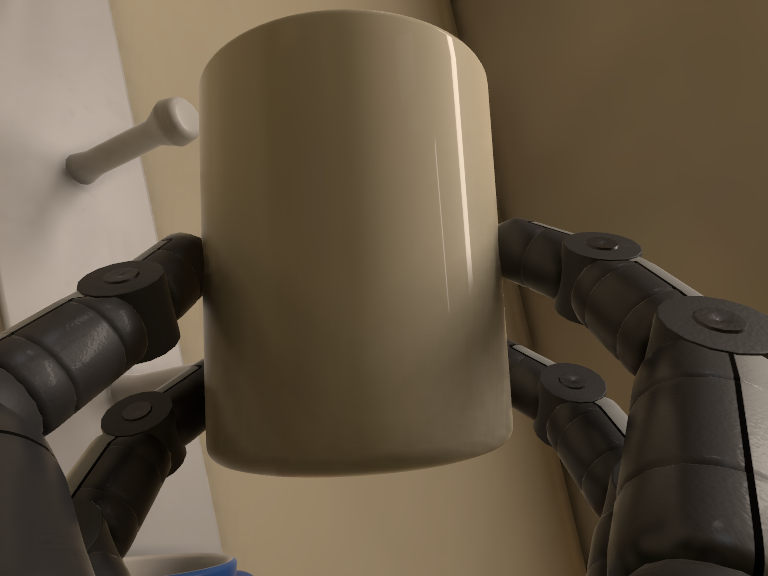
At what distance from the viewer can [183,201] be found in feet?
1.151

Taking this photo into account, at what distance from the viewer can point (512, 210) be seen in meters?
0.984

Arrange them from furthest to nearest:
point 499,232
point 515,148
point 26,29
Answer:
point 515,148
point 26,29
point 499,232

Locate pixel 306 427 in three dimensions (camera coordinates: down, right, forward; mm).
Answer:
(26, -14, 93)

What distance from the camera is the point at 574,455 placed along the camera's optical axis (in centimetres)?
10.9

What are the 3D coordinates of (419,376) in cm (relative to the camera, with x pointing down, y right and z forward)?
(1.7, 0.7, 9.5)

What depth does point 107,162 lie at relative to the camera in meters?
0.261

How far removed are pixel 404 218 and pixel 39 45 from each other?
0.284 meters

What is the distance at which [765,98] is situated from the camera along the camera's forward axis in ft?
2.528

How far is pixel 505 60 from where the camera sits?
96.9cm

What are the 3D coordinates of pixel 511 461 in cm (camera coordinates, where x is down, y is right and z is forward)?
(26.7, 19.6, 76.2)

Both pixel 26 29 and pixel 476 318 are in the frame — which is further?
pixel 26 29

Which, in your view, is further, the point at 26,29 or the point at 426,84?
the point at 26,29

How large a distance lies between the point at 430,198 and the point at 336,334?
34mm

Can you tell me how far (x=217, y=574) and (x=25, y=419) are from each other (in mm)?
163

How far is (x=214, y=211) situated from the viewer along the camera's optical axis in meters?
0.111

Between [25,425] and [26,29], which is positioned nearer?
[25,425]

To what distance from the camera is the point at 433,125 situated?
10.5 cm

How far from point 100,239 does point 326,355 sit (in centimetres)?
23.8

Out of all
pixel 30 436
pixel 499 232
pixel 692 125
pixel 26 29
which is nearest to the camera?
pixel 30 436

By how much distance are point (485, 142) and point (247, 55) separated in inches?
2.27

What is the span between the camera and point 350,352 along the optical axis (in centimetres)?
9.3

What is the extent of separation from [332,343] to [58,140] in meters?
0.257
